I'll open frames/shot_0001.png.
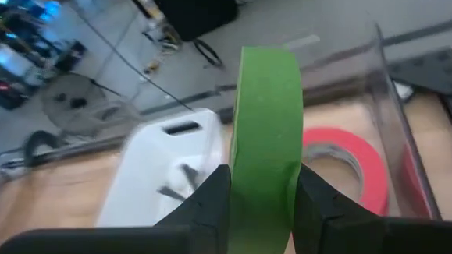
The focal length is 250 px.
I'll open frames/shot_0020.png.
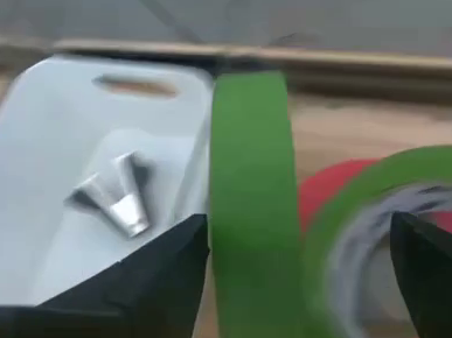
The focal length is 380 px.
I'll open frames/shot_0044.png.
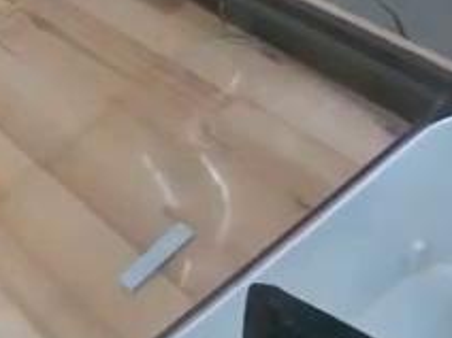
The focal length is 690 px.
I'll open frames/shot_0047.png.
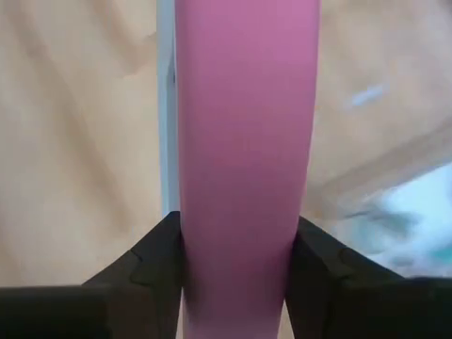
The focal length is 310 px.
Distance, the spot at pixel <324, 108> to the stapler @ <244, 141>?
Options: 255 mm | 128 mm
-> 255 mm
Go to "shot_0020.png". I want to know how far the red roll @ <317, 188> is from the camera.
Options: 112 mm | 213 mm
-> 213 mm
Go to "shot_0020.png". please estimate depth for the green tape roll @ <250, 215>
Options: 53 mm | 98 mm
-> 98 mm
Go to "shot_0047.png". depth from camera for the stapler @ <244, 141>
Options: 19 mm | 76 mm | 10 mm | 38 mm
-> 76 mm
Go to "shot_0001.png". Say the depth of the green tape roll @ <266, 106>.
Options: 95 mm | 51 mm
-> 95 mm
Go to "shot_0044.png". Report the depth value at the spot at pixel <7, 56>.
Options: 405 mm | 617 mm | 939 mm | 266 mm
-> 405 mm
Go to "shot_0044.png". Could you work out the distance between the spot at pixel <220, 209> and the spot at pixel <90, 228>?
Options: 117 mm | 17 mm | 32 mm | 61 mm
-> 61 mm
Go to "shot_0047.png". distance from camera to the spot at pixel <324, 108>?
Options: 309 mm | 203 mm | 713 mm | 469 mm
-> 309 mm
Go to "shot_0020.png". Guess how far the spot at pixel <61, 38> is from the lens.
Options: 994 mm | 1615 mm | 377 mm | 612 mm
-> 377 mm
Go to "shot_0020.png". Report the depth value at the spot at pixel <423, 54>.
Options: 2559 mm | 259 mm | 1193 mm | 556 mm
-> 259 mm
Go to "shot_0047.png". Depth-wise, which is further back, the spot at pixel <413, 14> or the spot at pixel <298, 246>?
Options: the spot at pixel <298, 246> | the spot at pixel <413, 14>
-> the spot at pixel <413, 14>
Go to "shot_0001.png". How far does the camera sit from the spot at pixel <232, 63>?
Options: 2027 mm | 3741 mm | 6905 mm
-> 2027 mm
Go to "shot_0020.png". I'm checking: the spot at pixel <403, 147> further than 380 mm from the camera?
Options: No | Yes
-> No
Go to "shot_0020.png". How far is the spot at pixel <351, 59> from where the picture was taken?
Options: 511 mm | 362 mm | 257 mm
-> 257 mm
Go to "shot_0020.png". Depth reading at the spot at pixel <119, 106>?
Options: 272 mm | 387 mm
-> 272 mm
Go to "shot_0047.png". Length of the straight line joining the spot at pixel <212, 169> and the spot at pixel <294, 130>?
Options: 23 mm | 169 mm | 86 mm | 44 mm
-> 23 mm
